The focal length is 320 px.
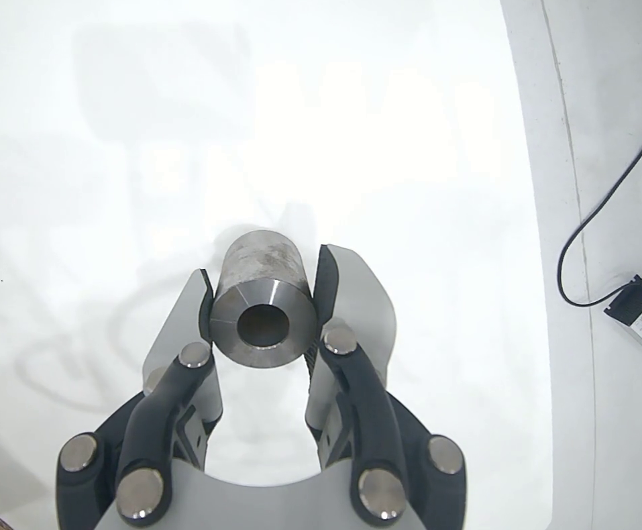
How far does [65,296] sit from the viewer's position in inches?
5.70

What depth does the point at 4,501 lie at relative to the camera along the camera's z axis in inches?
7.88

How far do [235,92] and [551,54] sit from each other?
896mm

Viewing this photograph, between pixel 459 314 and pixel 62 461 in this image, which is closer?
pixel 62 461

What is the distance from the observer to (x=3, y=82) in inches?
4.12

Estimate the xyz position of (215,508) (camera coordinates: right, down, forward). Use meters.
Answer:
(-0.019, 0.044, 0.056)

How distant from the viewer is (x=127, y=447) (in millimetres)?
62

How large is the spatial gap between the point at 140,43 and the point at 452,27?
0.120 m

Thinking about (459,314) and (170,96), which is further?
(459,314)

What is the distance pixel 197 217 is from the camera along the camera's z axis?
0.458 ft

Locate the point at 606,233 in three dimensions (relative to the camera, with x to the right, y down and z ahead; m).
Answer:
(0.717, -0.078, 0.863)

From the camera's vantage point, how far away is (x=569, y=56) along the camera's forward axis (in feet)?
2.370

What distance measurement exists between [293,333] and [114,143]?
0.106m

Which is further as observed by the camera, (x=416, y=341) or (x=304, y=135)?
(x=416, y=341)

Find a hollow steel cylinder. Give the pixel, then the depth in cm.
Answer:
(260, 312), 10.4 cm

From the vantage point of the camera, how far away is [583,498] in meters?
1.244

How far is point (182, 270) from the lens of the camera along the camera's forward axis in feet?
0.488

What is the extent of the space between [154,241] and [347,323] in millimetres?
99
